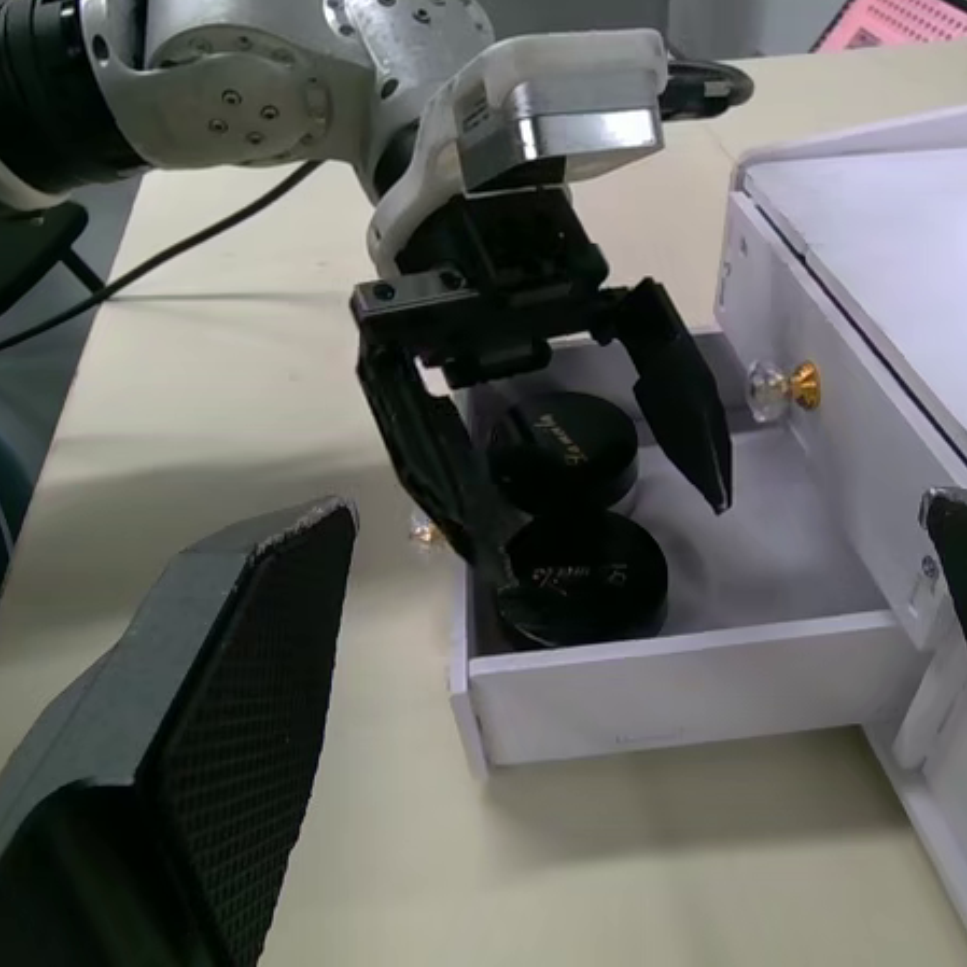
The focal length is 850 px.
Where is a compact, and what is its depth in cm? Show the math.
Position in the image: (593, 569)
Opposite edges: (518, 585), (666, 572)
Size in the image = sqrt((666 - 518)**2 + (585 - 572)**2) = 149 px
True size ~ 4.4 cm
Distance from the camera = focal length * true size / size in the image = 850 * 4.4 / 149 = 25.1 cm
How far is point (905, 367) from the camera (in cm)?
19.7
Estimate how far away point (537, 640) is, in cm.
23.6
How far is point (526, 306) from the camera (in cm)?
24.0
